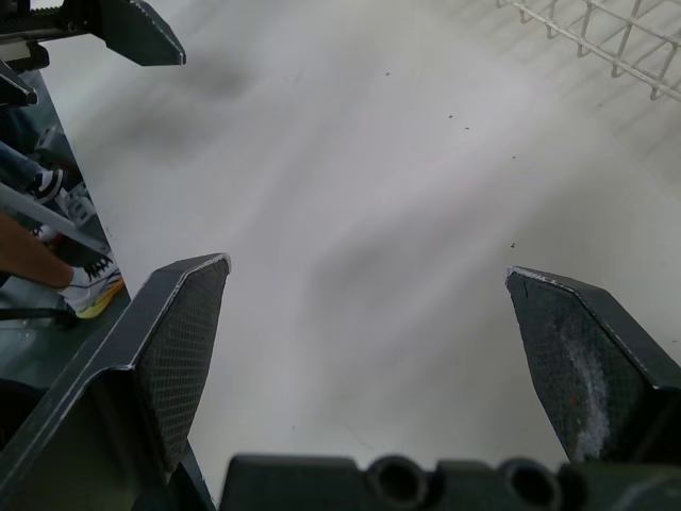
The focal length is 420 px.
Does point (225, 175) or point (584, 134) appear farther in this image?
point (225, 175)

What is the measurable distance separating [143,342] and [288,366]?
9.3 cm

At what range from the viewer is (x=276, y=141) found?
204 mm

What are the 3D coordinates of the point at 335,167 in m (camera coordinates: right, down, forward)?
(-0.002, -0.039, 0.181)

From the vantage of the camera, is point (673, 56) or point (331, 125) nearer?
point (673, 56)

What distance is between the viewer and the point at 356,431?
130 millimetres

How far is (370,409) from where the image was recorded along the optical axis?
13.1 centimetres

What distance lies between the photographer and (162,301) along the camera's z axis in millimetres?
69

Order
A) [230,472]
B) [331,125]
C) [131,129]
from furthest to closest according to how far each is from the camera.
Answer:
[131,129]
[331,125]
[230,472]

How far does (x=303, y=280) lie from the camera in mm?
163

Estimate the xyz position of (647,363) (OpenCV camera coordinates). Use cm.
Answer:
(4.6, 1.6, 6.1)

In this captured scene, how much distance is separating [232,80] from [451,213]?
0.533 ft

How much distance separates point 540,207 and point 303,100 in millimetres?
127

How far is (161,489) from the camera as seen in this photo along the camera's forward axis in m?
0.065

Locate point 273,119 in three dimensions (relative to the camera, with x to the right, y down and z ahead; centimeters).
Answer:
(-3.4, -7.0, 21.1)

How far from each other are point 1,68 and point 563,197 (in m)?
0.228

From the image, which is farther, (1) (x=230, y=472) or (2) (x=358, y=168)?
(2) (x=358, y=168)

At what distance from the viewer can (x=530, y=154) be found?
14.6cm

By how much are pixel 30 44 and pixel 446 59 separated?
8.02 inches

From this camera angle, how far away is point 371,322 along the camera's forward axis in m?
0.143

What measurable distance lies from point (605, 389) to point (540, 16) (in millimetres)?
159

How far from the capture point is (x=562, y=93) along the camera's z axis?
0.492 feet

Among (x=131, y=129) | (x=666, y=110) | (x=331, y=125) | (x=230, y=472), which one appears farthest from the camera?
(x=131, y=129)
